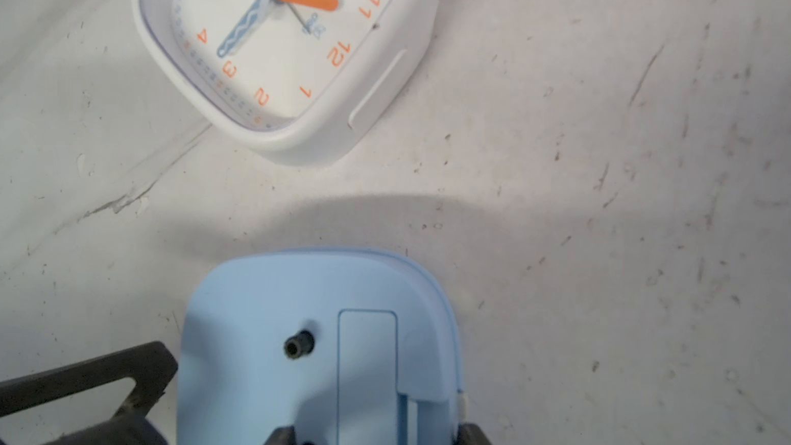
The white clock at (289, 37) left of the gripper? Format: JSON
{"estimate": true}
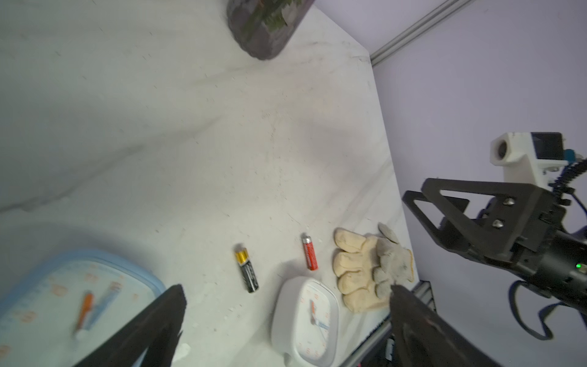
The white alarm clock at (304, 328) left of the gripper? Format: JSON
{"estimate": false}
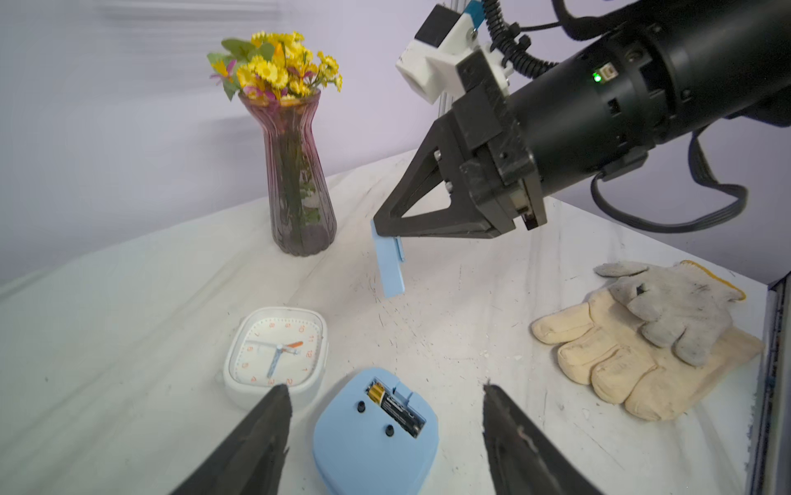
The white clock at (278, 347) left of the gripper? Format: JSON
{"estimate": true}
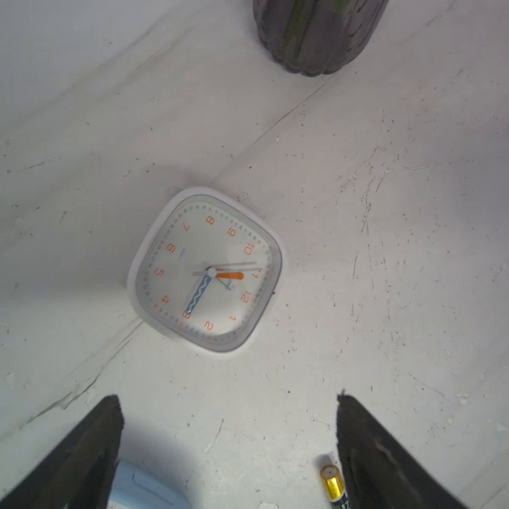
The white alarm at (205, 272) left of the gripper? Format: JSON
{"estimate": true}
